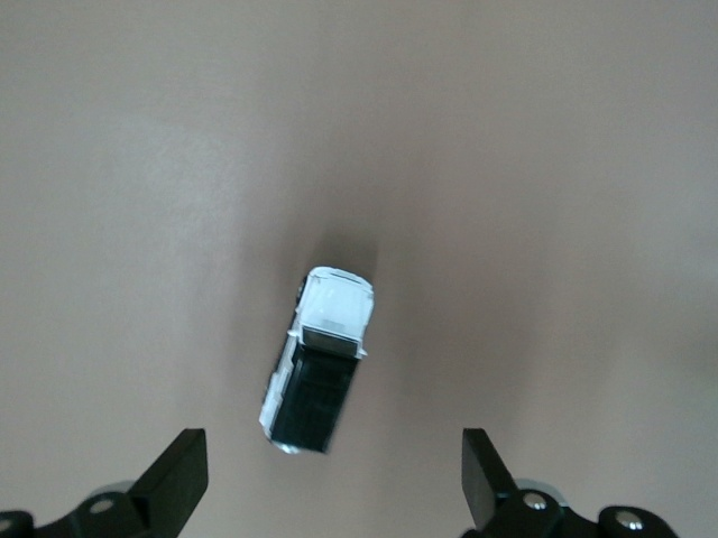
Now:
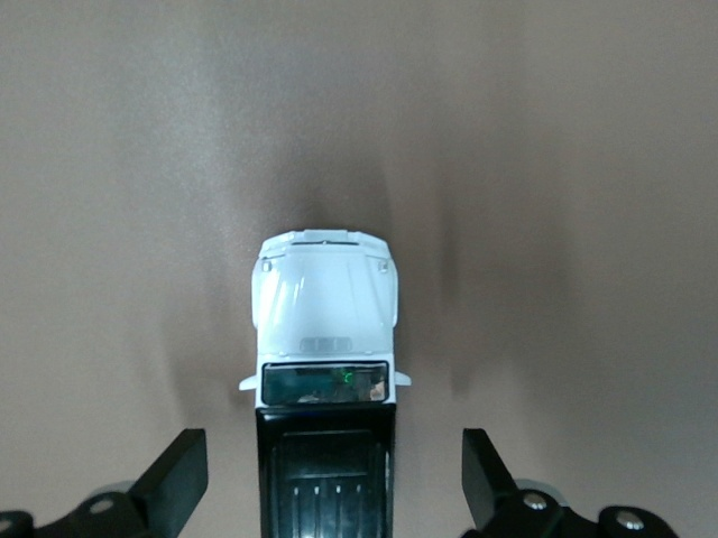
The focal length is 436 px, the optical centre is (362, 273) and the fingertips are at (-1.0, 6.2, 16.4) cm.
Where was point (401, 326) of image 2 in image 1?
[369, 328]
